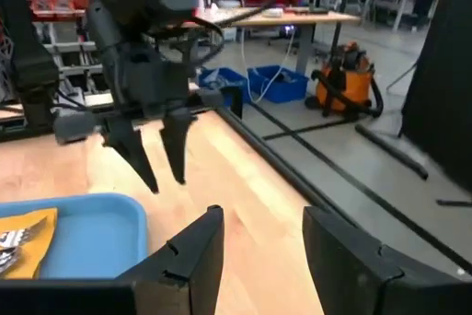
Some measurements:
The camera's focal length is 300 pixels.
the fork at pixel (12, 239) offset above or below gripper aim (wrist camera): 6.1 in down
the fork at pixel (12, 239) offset from gripper (L/R): 11.1 in left
the fork at pixel (12, 239) offset from the fingertips along pointing direction: 8.3 in
